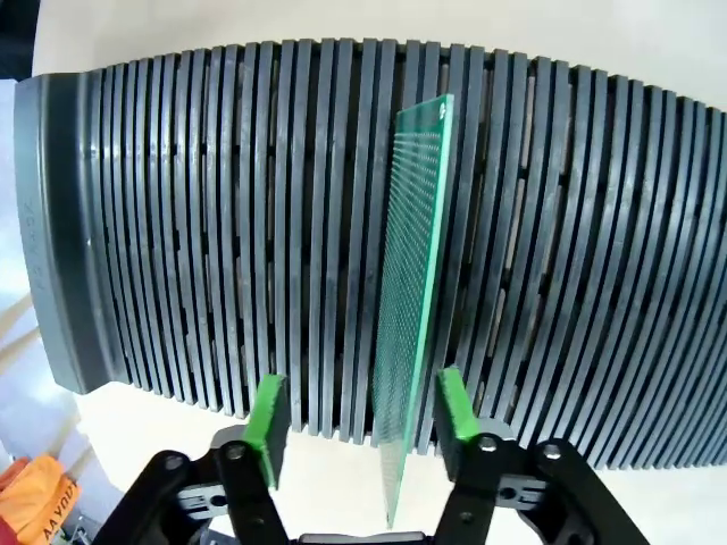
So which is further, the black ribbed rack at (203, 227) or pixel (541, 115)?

black ribbed rack at (203, 227)

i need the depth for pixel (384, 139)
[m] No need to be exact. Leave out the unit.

0.14

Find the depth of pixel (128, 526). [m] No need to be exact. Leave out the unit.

0.07

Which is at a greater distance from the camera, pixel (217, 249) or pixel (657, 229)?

pixel (217, 249)

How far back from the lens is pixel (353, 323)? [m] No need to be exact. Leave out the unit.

0.17

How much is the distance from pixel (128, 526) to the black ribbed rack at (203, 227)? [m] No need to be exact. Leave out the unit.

0.13

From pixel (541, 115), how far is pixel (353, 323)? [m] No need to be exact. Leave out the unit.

0.11

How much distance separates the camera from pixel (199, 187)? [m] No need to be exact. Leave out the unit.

0.16

